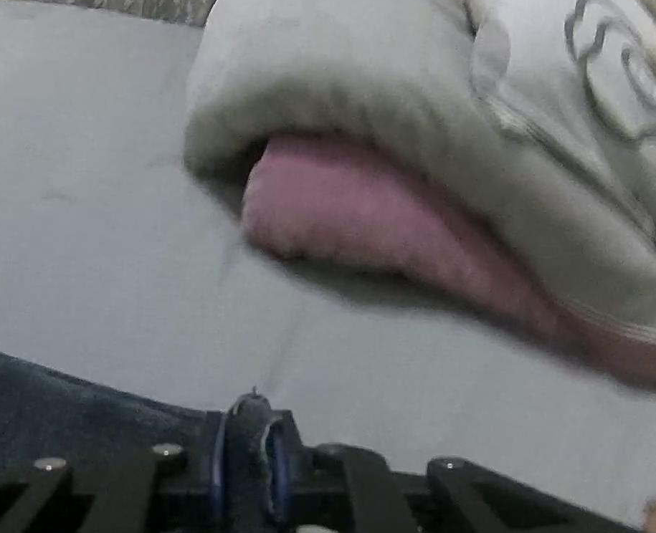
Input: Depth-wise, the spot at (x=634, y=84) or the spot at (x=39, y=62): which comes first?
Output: spot at (x=634, y=84)
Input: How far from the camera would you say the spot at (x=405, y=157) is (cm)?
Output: 36.0
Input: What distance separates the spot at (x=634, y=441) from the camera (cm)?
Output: 31.0
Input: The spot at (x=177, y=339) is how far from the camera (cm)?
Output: 26.5
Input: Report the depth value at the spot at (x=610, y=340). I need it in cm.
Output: 38.9
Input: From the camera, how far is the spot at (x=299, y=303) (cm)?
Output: 32.7
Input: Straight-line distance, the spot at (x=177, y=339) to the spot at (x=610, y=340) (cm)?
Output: 33.5
